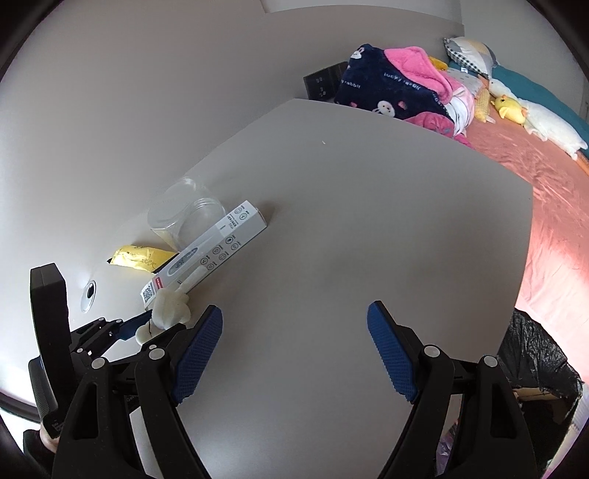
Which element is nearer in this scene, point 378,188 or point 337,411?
point 337,411

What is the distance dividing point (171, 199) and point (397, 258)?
0.800ft

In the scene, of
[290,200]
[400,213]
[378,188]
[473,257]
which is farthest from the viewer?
[290,200]

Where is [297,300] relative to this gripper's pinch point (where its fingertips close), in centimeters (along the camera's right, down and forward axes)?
(0.2, 0.9, 6.3)

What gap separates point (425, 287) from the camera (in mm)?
167

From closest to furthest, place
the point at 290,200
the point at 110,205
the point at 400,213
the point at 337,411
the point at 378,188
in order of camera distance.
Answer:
the point at 337,411 → the point at 400,213 → the point at 378,188 → the point at 290,200 → the point at 110,205

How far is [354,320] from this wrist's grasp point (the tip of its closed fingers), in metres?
0.067

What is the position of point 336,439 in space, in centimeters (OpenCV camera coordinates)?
(3.2, 14.5, 12.4)

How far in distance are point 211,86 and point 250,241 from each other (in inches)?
11.64

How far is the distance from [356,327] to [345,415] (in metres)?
0.073

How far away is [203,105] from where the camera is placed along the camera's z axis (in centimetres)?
31.3

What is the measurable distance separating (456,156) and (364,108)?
0.894ft

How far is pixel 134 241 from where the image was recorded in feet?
1.004

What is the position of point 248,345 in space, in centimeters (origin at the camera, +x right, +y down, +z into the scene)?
(-4.0, 8.5, 18.2)

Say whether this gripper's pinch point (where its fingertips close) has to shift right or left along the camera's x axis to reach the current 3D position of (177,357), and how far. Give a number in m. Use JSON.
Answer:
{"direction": "left", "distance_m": 0.045}

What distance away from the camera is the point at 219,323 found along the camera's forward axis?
106 millimetres

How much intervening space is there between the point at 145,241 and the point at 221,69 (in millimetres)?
320

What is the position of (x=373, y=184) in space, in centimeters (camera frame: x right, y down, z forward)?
(8.9, -7.1, 23.8)

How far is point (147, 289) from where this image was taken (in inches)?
8.26

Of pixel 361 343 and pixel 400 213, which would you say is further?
pixel 400 213

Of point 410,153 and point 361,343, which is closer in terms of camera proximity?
point 361,343

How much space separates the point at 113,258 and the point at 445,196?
0.451 meters

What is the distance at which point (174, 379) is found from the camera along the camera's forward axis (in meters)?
0.061

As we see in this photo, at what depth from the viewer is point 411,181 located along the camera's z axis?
0.227 meters

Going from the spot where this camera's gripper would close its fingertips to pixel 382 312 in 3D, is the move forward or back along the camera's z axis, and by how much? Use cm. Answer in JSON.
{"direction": "back", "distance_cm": 3.1}

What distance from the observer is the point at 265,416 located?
14.6 centimetres

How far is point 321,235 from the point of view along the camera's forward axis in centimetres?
22.1
